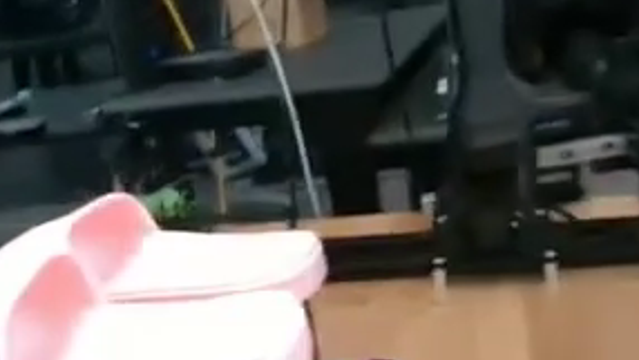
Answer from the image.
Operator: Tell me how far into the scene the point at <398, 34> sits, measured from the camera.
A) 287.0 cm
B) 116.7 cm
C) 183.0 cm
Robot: B
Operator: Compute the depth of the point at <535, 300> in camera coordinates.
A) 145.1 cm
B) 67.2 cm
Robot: B
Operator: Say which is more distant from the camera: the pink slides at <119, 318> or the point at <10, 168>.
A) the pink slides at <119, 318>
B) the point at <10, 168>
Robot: B
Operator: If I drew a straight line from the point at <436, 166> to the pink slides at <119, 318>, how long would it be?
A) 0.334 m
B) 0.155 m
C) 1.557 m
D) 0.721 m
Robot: D
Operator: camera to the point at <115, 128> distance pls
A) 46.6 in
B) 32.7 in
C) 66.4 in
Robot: A
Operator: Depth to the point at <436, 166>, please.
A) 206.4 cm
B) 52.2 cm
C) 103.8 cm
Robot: C
